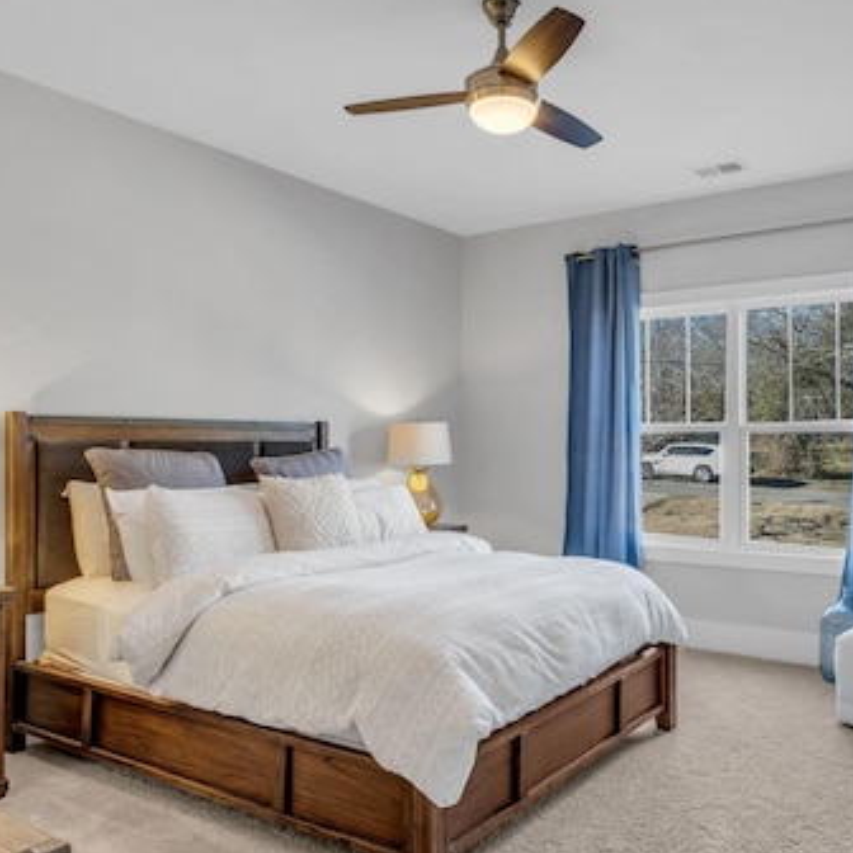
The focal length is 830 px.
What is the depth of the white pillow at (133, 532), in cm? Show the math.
Endpoints: (126, 489), (135, 582)
Real size: about 37.0 cm
Size in pixels = sqrt((135 - 126)^2 + (582 - 489)^2) = 93 px
Depth = focal length * real size / size in pixels = 830 * 37.0 / 93 = 330.2 cm
